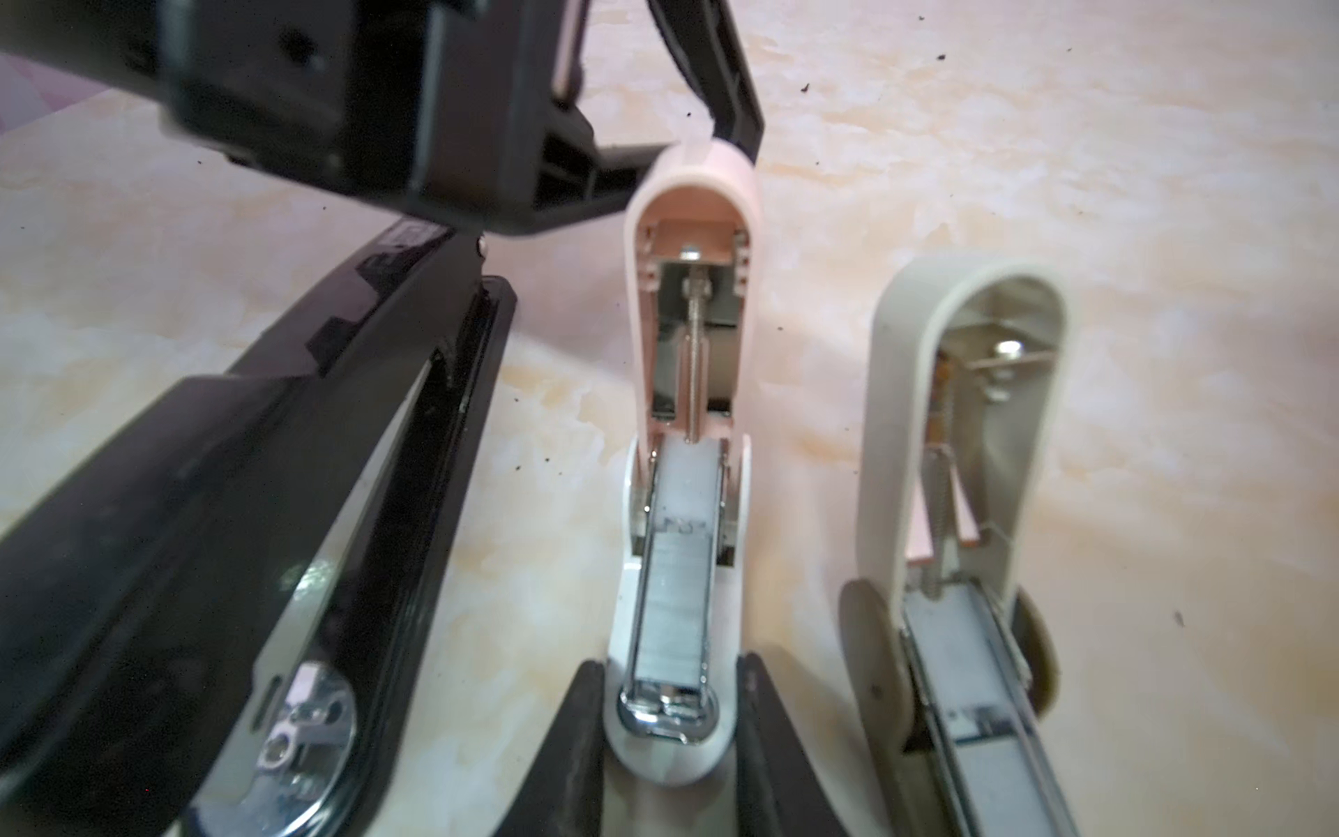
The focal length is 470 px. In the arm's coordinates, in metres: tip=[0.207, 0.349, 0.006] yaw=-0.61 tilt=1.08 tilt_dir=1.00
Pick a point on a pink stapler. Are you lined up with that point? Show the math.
Pink stapler: at (689, 217)
Spot straight below the gripper: (660, 687)
Offset right in the picture ≈ 0.011 m
Offset up in the picture ≈ 0.053 m
Picture right, in the arm's axes = (cos(yaw), sin(yaw)) = (cos(-0.61), sin(-0.61)) = (0.820, -0.573)
Picture up, in the arm's axes = (-sin(yaw), cos(yaw)) = (0.573, 0.820)
Move = offset right × picture right + offset up × picture up = 0.011 × (0.820, -0.573) + 0.053 × (0.573, 0.820) = (0.039, 0.037) m
Goal = tip + move = (0.207, 0.349) + (0.039, 0.037) = (0.246, 0.386) m
Distance to move = √(0.039² + 0.037²) = 0.054 m
Lined up (within 0.02 m)? 0.054 ≥ 0.02, so no
